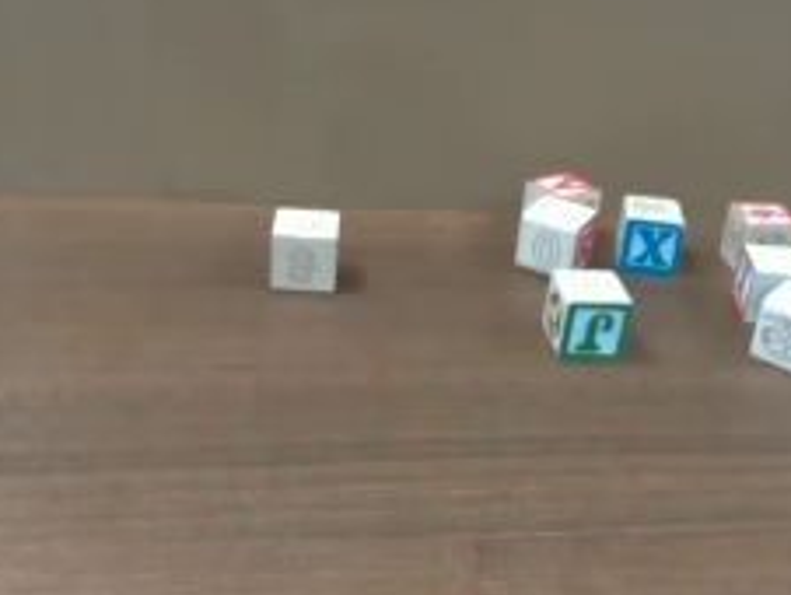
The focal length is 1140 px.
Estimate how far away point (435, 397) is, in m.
0.47
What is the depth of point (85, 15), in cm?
57.0
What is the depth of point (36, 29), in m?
0.57
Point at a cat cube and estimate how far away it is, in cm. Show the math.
Position in the image: (589, 306)
Edge pixels: (588, 271), (588, 358)
Size in the image = 358 - 271 = 87 px
True size: about 3.9 cm
Distance from the camera = focal length * true size / size in the image = 1140 * 3.9 / 87 = 51.1 cm
